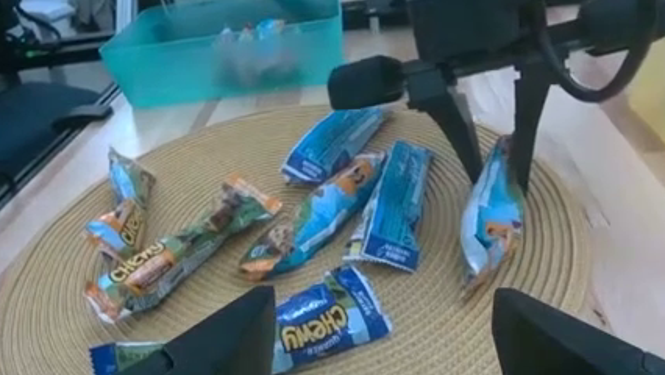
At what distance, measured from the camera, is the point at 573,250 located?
0.900 ft

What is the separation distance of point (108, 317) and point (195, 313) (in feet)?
0.146

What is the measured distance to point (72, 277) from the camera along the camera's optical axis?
328 mm

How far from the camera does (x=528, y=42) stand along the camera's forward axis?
27.1 cm

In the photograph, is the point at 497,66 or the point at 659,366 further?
the point at 497,66

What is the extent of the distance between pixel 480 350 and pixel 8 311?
278mm

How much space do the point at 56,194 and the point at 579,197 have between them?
412 millimetres

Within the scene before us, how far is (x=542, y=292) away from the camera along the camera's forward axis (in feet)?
0.823

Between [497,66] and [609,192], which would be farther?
[609,192]

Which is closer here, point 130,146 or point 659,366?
point 659,366

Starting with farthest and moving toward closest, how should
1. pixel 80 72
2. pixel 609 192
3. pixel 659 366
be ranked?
1. pixel 80 72
2. pixel 609 192
3. pixel 659 366

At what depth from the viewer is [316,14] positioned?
66.2cm

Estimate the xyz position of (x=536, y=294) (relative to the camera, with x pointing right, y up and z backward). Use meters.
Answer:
(0.102, -0.053, -0.250)

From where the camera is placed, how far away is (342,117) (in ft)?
1.280

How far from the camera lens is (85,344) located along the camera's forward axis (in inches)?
10.67

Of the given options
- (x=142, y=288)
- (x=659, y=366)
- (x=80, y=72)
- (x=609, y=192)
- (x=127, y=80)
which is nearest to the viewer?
(x=659, y=366)

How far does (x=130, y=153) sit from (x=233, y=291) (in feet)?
0.829

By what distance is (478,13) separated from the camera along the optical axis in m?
0.252

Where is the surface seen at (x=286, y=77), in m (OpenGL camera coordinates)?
(-0.049, 0.116, -0.548)

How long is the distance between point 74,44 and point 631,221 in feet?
2.575

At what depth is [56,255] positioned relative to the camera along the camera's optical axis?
1.154 ft

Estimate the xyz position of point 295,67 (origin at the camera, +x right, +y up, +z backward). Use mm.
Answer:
(-38, 124, -541)

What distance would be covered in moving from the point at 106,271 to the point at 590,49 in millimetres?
298
